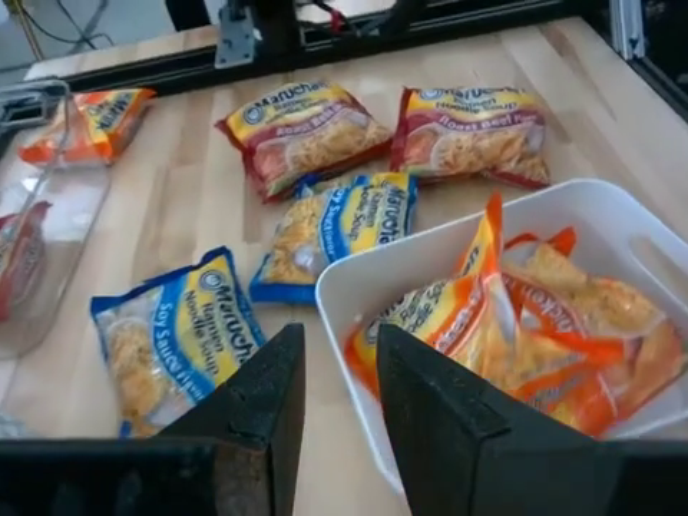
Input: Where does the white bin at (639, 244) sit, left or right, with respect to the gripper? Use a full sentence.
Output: To grasp the white bin at (639, 244), the jaws have to slide right.
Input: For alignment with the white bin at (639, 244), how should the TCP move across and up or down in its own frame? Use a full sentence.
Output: The sideways and vertical offset from the gripper's axis to the white bin at (639, 244) is 186 mm to the right and 25 mm down.
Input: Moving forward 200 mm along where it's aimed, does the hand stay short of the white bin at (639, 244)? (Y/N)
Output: N
